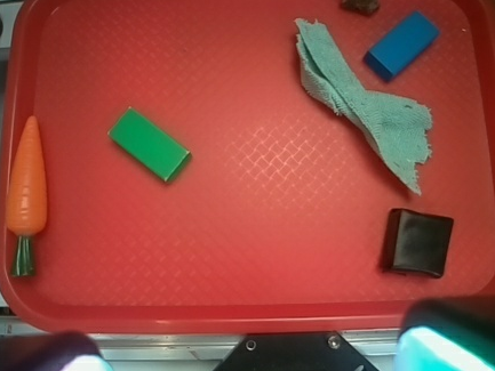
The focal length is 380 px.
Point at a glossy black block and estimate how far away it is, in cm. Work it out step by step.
Location: (418, 242)
Edges: (385, 238), (447, 250)
Apparent span = √((447 − 385)² + (250 − 238)²) = 63 px
True span ≈ 4.6 cm
Distance from the camera = focal length × true span / apparent span = 380 × 4.6 / 63 = 27.7 cm
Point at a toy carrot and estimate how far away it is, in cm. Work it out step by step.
Location: (26, 190)
Edges: (26, 121), (26, 275)
Apparent span = 275 − 121 = 154 px
True span ≈ 12.1 cm
Distance from the camera = focal length × true span / apparent span = 380 × 12.1 / 154 = 29.9 cm
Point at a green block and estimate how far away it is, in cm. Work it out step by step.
Location: (149, 144)
Edges: (117, 120), (180, 168)
Apparent span = √((180 − 117)² + (168 − 120)²) = 79 px
True span ≈ 6.4 cm
Distance from the camera = focal length × true span / apparent span = 380 × 6.4 / 79 = 30.8 cm
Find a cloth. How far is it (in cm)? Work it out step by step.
Location: (364, 107)
Edges: (297, 33), (428, 158)
Apparent span = √((428 − 297)² + (158 − 33)²) = 181 px
True span ≈ 14.5 cm
Distance from the camera = focal length × true span / apparent span = 380 × 14.5 / 181 = 30.4 cm
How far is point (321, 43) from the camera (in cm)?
30.3
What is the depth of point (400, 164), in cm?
29.0
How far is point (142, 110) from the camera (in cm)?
30.5
